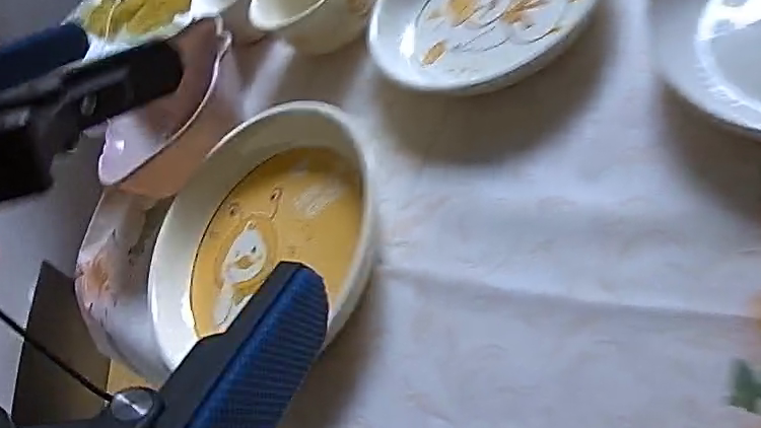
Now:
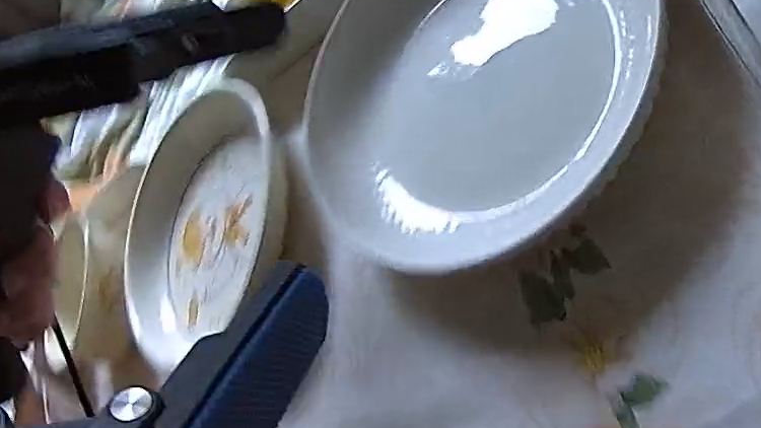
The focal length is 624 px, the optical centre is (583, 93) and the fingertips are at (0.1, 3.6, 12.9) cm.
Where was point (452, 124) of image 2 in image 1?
out of view
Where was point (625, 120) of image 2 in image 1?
out of view
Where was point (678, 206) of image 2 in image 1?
out of view
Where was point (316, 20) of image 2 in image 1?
out of view
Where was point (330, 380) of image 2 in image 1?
[556, 161]
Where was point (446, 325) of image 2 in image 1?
[692, 166]
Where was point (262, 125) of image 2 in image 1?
out of view
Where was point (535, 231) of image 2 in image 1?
out of view
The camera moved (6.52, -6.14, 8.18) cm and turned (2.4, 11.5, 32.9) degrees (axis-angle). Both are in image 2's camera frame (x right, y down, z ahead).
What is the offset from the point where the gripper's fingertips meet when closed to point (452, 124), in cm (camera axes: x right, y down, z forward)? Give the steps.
In image 1: out of view, so can't triangulate
Estimated depth ≈ 27.9 cm
Right of the camera = (x − centre x) × depth / focal length = (452 − 583) × 27.9 / 624 = -5.9 cm
Down from the camera = (y − centre y) × depth / focal length = (124 − 93) × 27.9 / 624 = 1.4 cm
From the fingertips = (right, down, depth) − fingertips = (-5.9, 1.4, 27.9) − (0.1, 3.6, 12.9) = (-6.0, -2.2, 15.0) cm
Between the fingers? no
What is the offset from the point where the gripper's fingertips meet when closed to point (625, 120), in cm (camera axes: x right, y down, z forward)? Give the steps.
In image 1: out of view, so can't triangulate
Estimated depth ≈ 21.3 cm
Right of the camera = (x − centre x) × depth / focal length = (625 − 583) × 21.3 / 624 = 1.4 cm
Down from the camera = (y − centre y) × depth / focal length = (120 − 93) × 21.3 / 624 = 0.9 cm
From the fingertips = (right, down, depth) − fingertips = (1.4, 0.9, 21.3) − (0.1, 3.6, 12.9) = (1.3, -2.7, 8.4) cm
Between the fingers? no
